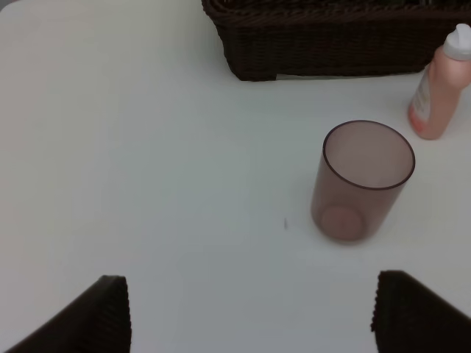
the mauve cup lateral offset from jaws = right 0.11m
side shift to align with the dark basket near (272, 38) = right 0.03m
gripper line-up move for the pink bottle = right 0.19m / up 0.00m
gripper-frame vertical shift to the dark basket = up 0.03m
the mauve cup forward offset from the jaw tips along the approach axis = 0.25m
